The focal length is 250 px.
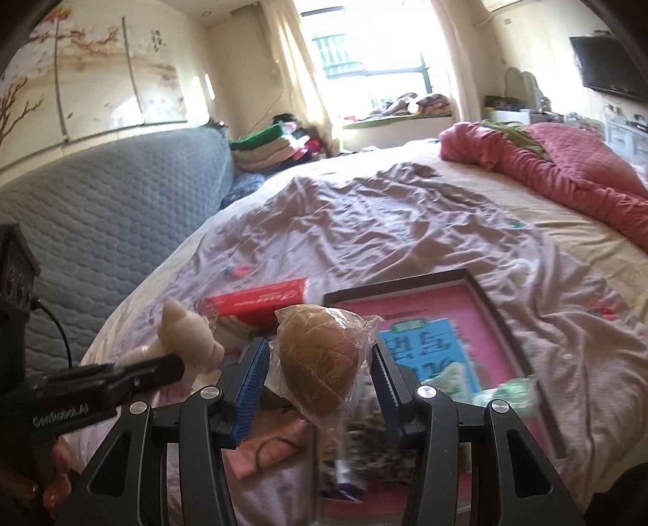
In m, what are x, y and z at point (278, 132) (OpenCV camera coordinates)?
(-0.344, -1.011, 1.749)

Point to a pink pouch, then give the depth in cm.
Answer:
(264, 453), 19.4 cm

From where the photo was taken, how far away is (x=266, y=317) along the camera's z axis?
0.303 meters

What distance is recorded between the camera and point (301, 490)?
16.2 centimetres

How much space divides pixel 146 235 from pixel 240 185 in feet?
2.844

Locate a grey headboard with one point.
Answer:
(100, 227)

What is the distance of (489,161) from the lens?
0.805m

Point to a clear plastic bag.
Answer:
(318, 358)

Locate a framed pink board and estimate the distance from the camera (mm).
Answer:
[441, 325], 297 mm

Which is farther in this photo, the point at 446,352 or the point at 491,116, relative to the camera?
the point at 491,116

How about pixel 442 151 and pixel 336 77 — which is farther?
pixel 336 77

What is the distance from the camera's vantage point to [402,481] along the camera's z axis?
0.131 m

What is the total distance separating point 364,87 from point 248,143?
7.267 ft

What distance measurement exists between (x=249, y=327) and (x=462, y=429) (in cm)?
28.6

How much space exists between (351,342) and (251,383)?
0.044m

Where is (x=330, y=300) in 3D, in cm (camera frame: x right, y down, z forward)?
(1.0, 5.4, 36.7)

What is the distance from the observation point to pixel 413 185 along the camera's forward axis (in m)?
0.743

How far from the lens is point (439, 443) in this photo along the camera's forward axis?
4.9 centimetres

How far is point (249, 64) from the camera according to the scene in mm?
2148

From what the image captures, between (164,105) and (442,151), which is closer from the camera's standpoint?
(442,151)

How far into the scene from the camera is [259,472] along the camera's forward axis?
0.597 feet
